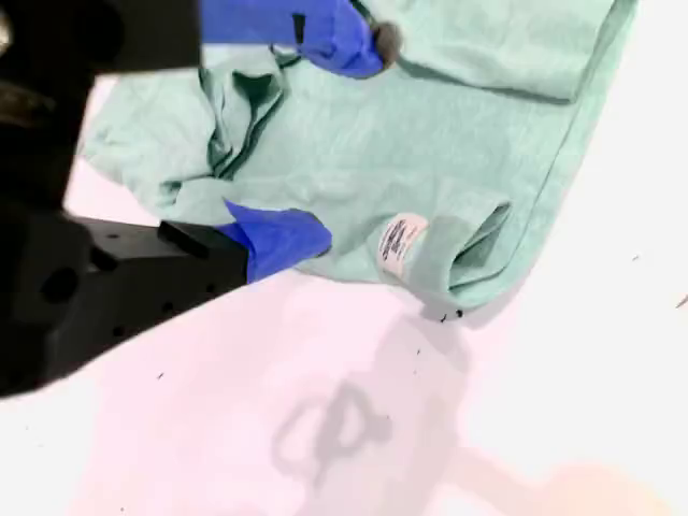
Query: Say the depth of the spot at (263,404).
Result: roughly 0.201 m
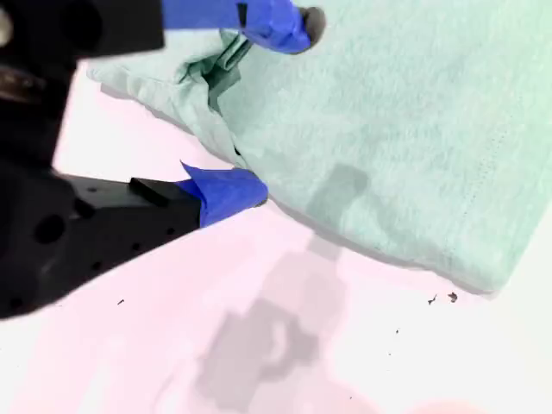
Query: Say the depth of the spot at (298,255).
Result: roughly 0.126 m
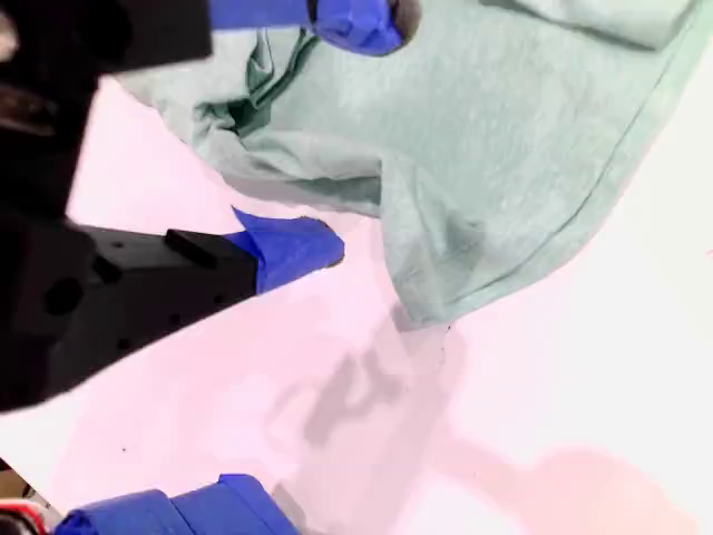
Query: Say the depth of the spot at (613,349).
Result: roughly 0.111 m
